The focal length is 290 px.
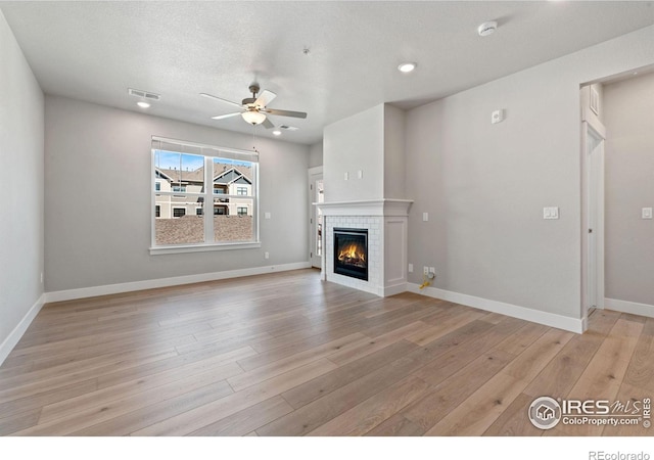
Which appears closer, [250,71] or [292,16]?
[292,16]

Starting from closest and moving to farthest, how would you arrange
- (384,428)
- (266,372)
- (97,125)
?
(384,428)
(266,372)
(97,125)

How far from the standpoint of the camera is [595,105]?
128 inches

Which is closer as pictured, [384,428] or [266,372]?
[384,428]

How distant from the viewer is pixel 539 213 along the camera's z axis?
10.1 feet

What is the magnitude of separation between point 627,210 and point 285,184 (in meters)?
5.28

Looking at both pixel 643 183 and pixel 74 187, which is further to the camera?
pixel 74 187

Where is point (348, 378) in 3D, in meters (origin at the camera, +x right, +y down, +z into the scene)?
(0.15, 1.04, 2.01)

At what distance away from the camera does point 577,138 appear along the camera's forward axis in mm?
2809

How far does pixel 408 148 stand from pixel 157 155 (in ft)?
13.3

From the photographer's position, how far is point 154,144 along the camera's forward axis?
15.3 feet

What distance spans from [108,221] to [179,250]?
107cm

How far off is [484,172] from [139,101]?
471 centimetres

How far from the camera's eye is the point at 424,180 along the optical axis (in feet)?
13.7

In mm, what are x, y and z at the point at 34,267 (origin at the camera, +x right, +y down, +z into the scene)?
(-3363, 428, 3311)

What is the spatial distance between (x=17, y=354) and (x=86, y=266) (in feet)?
6.54

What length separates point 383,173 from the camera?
4.15m

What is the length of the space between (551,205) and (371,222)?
84.5 inches

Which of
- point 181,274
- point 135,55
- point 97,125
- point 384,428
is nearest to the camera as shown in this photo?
point 384,428

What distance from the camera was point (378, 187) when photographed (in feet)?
13.9

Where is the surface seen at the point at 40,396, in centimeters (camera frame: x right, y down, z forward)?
(-181, 105, 182)

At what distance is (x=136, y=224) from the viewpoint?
14.8 ft

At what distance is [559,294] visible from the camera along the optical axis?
2.94 m
